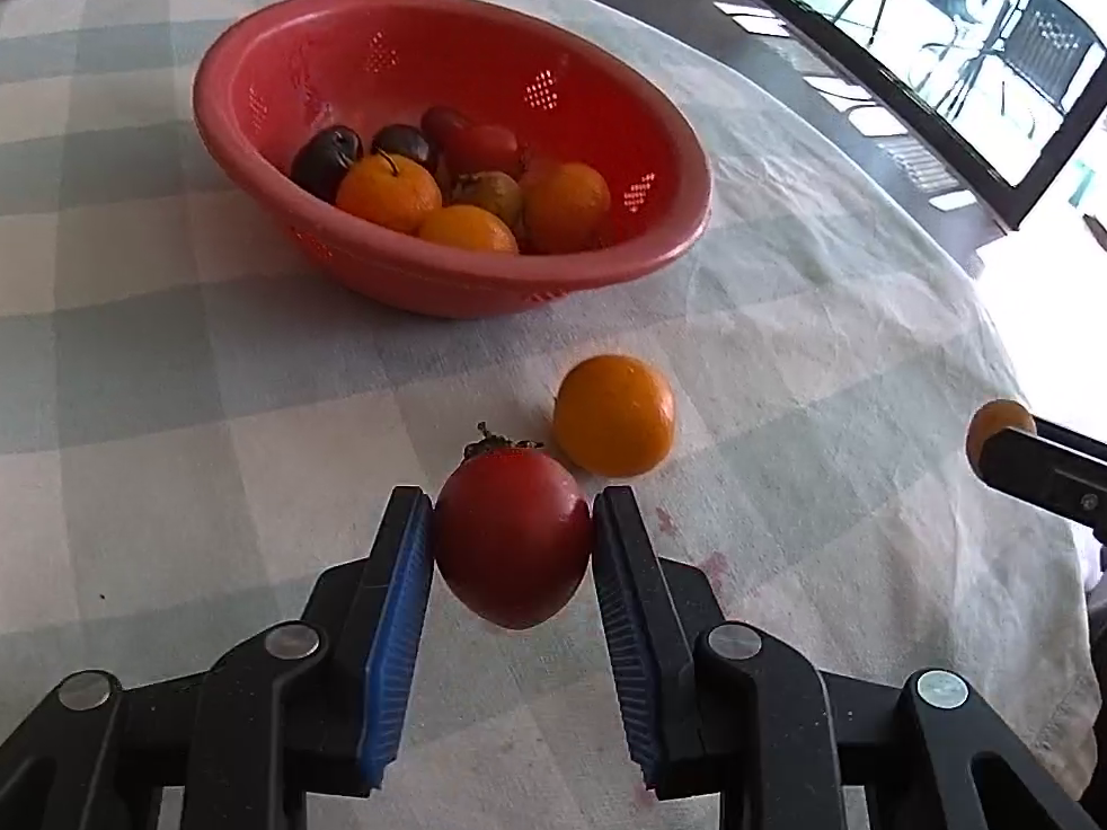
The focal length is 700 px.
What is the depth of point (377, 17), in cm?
29.4
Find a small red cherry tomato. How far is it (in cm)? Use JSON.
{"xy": [510, 523], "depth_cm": 11.1}
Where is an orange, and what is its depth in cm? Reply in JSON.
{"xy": [617, 406], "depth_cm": 20.3}
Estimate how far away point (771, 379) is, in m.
0.277
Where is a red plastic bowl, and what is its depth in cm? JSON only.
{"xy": [365, 60], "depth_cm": 30.1}
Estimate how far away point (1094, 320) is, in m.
1.639
